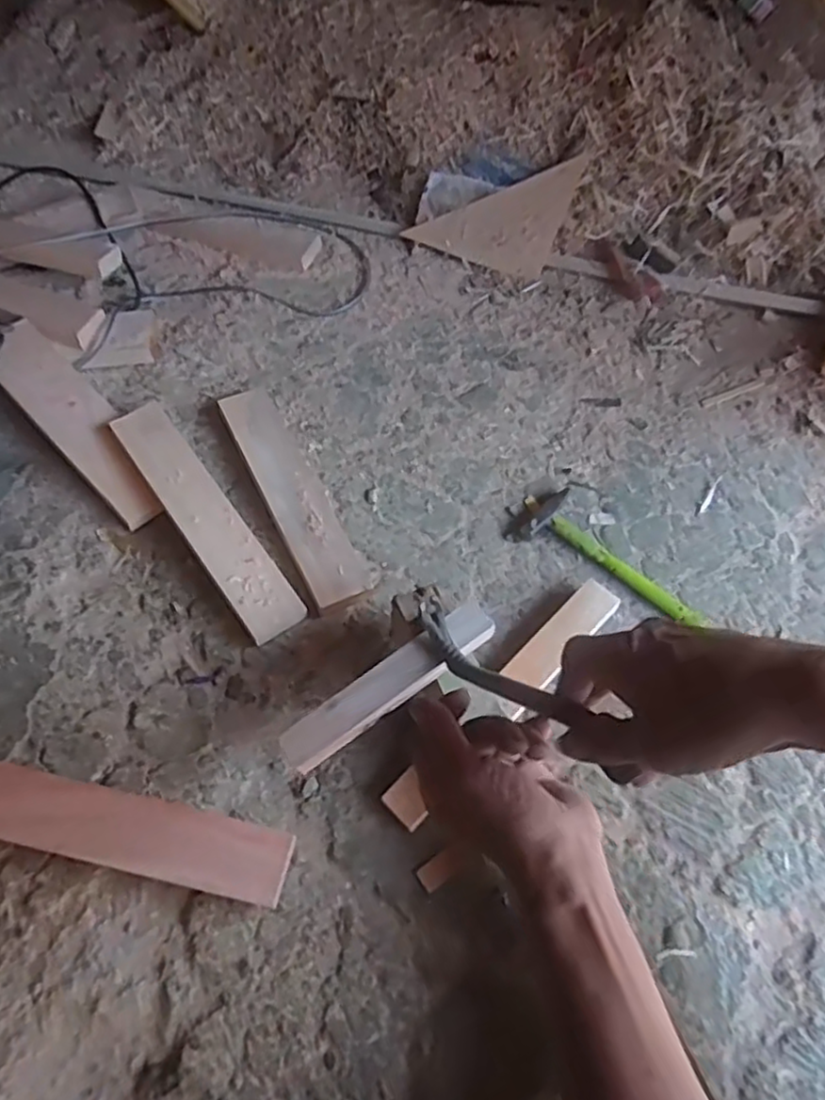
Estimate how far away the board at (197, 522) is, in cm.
82.8
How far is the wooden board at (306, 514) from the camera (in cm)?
88.2
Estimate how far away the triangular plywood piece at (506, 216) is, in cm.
110.6
